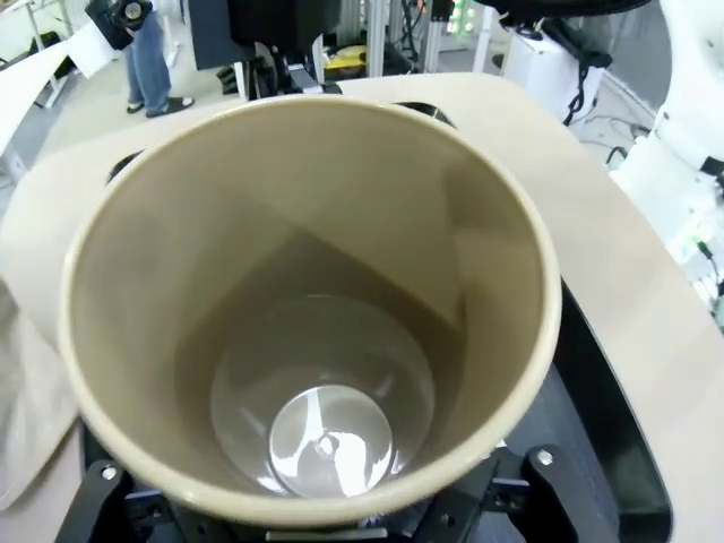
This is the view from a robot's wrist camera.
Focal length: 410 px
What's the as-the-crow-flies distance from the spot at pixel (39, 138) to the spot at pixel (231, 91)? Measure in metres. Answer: Looks like 1.341 m.
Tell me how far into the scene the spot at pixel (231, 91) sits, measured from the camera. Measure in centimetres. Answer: About 213.9 cm from the camera.
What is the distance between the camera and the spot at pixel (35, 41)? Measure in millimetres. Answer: 2031 mm, roughly.
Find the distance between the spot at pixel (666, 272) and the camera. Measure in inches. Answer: About 11.0 in.
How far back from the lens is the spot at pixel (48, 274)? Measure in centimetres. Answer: Its depth is about 26.9 cm.
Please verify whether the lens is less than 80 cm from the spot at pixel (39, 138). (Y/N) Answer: N
